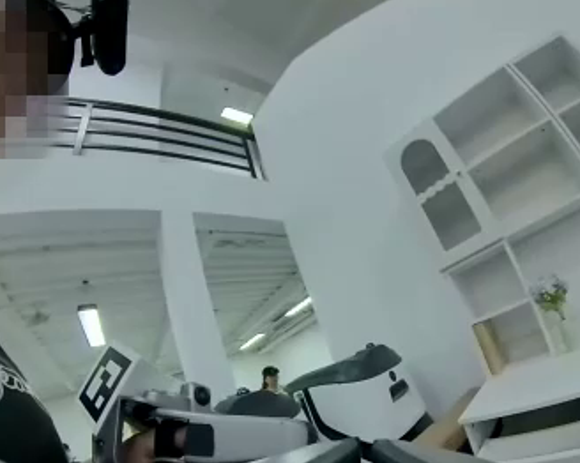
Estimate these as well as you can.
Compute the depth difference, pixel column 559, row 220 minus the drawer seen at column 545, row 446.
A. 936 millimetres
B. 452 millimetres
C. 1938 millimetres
B. 452 millimetres
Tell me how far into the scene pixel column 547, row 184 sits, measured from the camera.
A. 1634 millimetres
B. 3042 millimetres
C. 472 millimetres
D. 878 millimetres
D. 878 millimetres
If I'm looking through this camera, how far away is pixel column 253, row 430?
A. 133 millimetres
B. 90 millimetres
A. 133 millimetres
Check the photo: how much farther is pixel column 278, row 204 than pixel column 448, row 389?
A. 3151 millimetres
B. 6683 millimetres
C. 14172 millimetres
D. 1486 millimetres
D. 1486 millimetres
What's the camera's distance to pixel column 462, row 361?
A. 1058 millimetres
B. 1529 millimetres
A. 1058 millimetres
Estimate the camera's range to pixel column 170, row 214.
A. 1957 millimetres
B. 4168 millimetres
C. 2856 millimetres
A. 1957 millimetres
